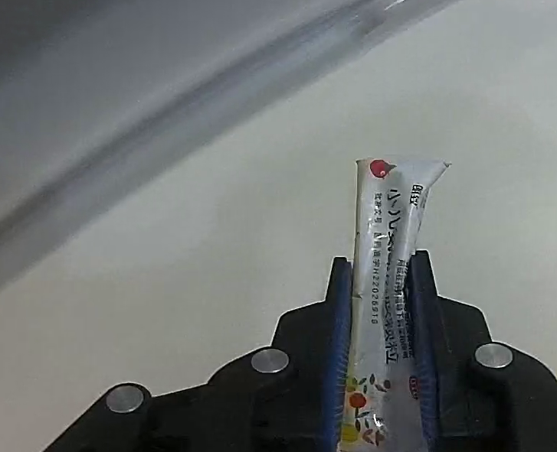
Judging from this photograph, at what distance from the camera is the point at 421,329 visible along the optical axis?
9.7 centimetres

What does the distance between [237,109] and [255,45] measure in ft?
0.17

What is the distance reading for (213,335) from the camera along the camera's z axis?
19.3 centimetres

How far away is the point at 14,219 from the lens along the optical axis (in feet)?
0.85

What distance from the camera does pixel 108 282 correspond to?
0.721ft

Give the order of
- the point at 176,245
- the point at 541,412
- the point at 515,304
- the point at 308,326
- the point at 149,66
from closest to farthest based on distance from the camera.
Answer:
the point at 541,412 < the point at 308,326 < the point at 515,304 < the point at 176,245 < the point at 149,66

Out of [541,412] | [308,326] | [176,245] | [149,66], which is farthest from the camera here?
[149,66]

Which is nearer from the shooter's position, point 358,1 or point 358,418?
point 358,418

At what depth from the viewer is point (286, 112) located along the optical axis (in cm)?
24.2

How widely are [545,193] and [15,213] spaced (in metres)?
0.29

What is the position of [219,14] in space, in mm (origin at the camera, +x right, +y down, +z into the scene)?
(-46, -144, 304)

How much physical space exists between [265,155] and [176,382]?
0.379 ft

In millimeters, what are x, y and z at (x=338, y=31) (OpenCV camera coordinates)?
(33, -116, 263)

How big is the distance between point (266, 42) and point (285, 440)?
24.9 cm

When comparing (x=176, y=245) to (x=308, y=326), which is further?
(x=176, y=245)

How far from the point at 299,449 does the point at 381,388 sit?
37 mm

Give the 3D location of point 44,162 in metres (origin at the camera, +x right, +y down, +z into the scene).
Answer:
(-0.153, -0.035, 0.277)

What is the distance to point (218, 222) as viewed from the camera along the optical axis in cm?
21.9

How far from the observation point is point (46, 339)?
0.703 ft

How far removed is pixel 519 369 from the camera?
74 millimetres

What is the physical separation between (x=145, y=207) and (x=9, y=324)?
0.343 ft

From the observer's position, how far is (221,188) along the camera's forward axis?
0.750 feet
